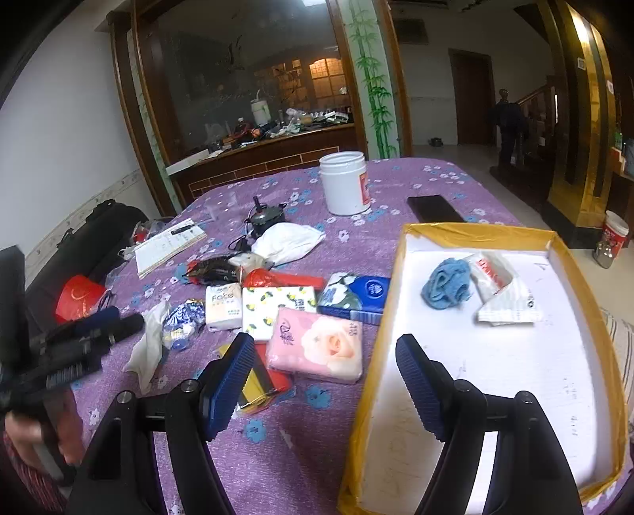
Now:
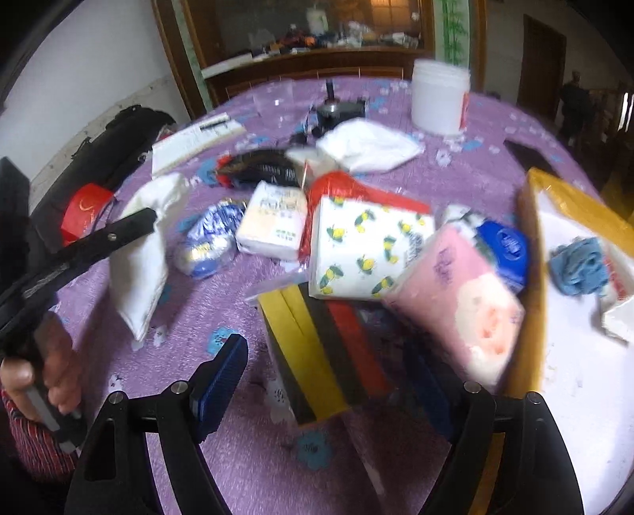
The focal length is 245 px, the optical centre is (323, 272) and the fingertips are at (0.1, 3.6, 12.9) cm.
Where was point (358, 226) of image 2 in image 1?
[262, 301]
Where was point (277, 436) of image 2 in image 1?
[235, 426]
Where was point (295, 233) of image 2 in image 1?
[239, 309]
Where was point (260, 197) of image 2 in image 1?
[210, 295]
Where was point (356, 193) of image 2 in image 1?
[267, 281]
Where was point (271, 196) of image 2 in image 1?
[217, 293]
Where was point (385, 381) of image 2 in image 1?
[286, 382]
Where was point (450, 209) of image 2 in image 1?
[332, 277]
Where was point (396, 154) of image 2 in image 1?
[306, 244]
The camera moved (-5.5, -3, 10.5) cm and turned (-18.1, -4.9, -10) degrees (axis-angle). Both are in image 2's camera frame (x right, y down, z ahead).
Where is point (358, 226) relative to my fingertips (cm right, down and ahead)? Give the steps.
Match in image 1: (262, 301)
Lens distortion: small
Without the rotation = (262, 301) rotated by (18.1, 4.9, 10) degrees = (286, 214)
Parallax in x = 286 - 358 = -72 px
Pixels from centre = 286 - 323 = -37 px
Depth = (focal length · move right - pixels from centre · move ahead) / parallax = (245 · (-5.5) - (-37) · 10.5) / (-72) = (-1347.5 - (-388.5)) / (-72) = -959 / (-72) = 13.3 cm
Right of the camera = (x - centre x) · depth / focal length = (358 - 323) · 13.3 / 245 = 1.9 cm
Down from the camera = (y - centre y) · depth / focal length = (226 - 272) · 13.3 / 245 = -2.5 cm
From the fingertips = (right, down, depth) - fingertips = (1.9, -2.5, 13.3) - (0.1, 3.6, 12.9) = (1.8, -6.1, 0.4) cm
If I closed now, would that point be between the fingertips? no
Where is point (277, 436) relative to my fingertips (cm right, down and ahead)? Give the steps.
Match in image 1: (235, 426)
Lens distortion: noticeable, but triangulation still works here
Without the rotation = (235, 426) rotated by (18.1, 4.9, 10) degrees = (251, 318)
Parallax in y = 318 - 436 = -118 px
Pixels from centre = 318 - 272 = 46 px
Depth = (focal length · move down - pixels from centre · move ahead) / parallax = (245 · (-3) - 46 · 10.5) / (-118) = (-735 - 483) / (-118) = -1218 / (-118) = 10.3 cm
Right of the camera ≈ -2.3 cm
Down from the camera ≈ 8.4 cm
From the fingertips = (right, down, depth) - fingertips = (-2.3, 8.4, 10.3) - (0.1, 3.6, 12.9) = (-2.4, 4.8, -2.6) cm
If I closed now, would that point be between the fingertips? no
